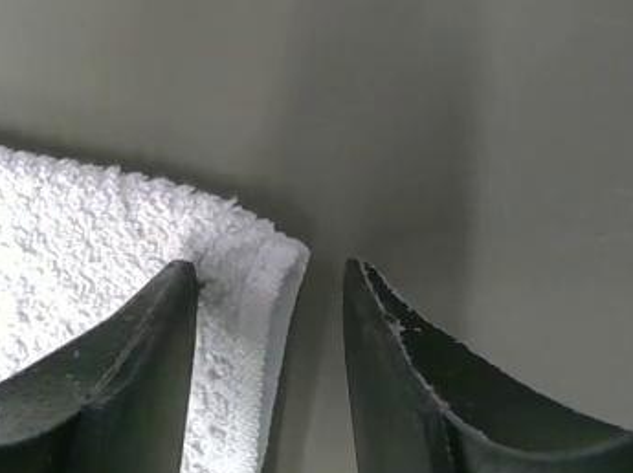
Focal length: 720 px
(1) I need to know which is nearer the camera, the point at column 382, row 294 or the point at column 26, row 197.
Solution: point at column 382, row 294
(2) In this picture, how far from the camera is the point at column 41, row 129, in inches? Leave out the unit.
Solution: 6.1
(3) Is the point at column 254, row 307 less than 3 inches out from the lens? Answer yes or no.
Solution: no
